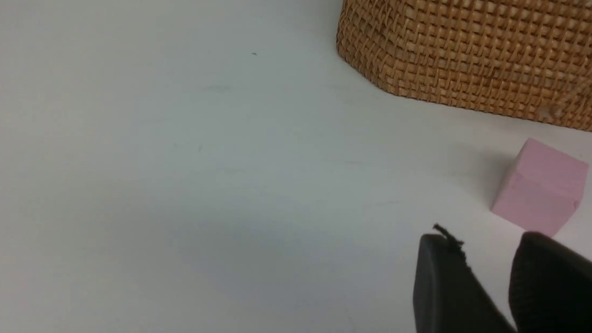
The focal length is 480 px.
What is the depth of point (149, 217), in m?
0.240
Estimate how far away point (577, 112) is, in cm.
33.4
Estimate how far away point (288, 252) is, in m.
0.238
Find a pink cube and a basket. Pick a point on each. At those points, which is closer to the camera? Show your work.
Pink cube: pixel (541, 190), depth ≈ 25.4 cm
Basket: pixel (489, 29), depth ≈ 29.9 cm
Compare the depths: 25.4 < 29.9
Closer: pink cube
